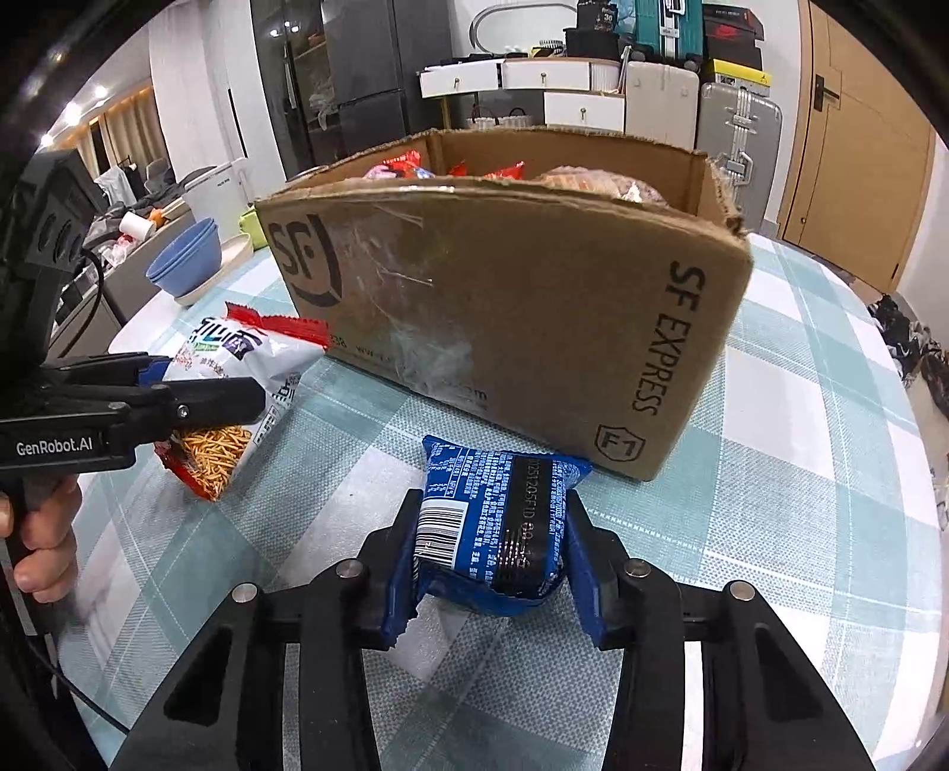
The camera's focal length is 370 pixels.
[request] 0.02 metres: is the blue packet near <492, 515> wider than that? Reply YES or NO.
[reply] YES.
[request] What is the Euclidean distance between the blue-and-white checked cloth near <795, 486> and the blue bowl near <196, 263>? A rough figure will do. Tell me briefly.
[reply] Around 0.93 metres, point to point.
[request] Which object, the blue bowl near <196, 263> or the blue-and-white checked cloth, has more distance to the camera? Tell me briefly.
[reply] The blue bowl, I'd say.
